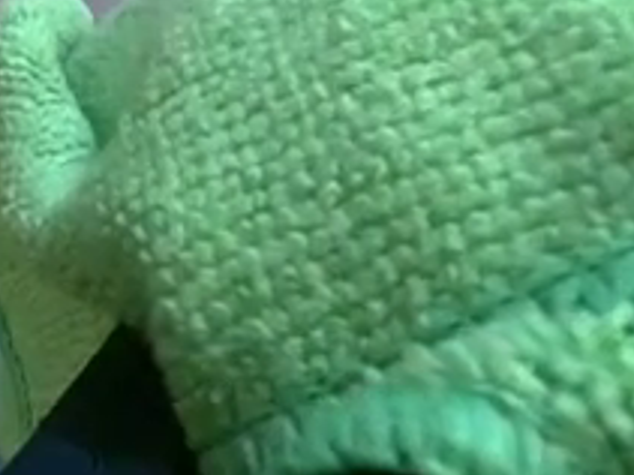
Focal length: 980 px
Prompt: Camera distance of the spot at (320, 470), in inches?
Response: From where the picture was taken, the spot at (320, 470) is about 2.8 in away.

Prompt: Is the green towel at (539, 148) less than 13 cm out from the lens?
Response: Yes

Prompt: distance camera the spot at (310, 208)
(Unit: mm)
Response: The estimated depth of the spot at (310, 208) from the camera is 81 mm.

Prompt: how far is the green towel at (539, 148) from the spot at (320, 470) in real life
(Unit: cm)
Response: The actual distance between the spot at (320, 470) and the green towel at (539, 148) is close to 3.0 cm.

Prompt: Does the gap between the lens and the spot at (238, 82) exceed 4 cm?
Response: Yes

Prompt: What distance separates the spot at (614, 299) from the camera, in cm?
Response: From the viewpoint of this photo, the spot at (614, 299) is 7.5 cm away.

